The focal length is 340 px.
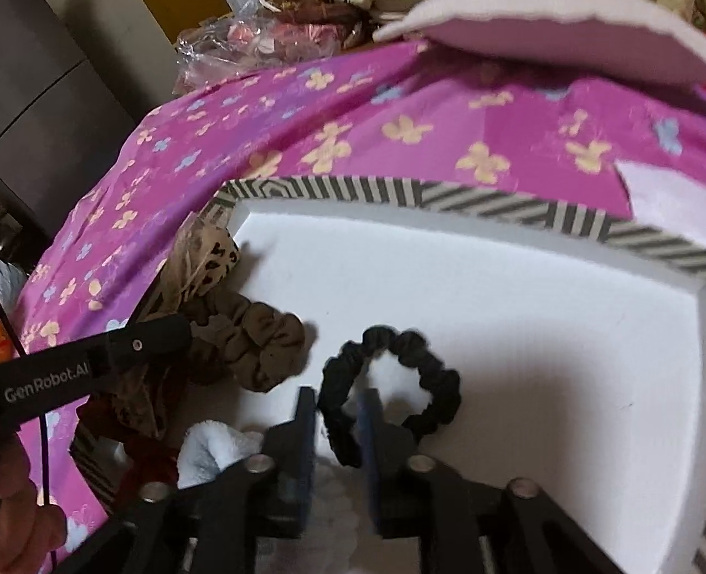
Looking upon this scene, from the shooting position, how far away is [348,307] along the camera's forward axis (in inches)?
7.23

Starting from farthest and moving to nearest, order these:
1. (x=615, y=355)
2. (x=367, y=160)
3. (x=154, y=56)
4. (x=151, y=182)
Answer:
(x=154, y=56) → (x=151, y=182) → (x=367, y=160) → (x=615, y=355)

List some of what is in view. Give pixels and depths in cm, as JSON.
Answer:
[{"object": "pale blue fluffy scrunchie", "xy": [215, 453], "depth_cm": 11.2}, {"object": "black scrunchie", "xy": [403, 370], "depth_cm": 15.4}]

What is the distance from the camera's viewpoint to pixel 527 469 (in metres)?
0.11

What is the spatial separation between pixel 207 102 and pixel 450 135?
50.6 cm

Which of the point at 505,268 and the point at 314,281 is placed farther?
the point at 314,281

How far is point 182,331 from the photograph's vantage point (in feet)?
0.51

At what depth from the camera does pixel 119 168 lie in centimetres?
49.2

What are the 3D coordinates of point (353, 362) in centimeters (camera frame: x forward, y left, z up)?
(15.7, 0.0, -3.6)

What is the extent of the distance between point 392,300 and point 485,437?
0.276 feet

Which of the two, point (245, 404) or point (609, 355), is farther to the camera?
point (245, 404)

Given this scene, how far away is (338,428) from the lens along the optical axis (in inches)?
5.44

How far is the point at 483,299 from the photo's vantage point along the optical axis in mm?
162

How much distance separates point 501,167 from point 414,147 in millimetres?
72

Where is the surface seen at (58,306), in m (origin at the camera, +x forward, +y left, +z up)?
(0.320, 0.384, -0.018)

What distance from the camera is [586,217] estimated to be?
0.441 ft

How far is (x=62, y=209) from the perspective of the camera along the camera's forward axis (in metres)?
0.86

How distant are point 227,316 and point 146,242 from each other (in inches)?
6.35
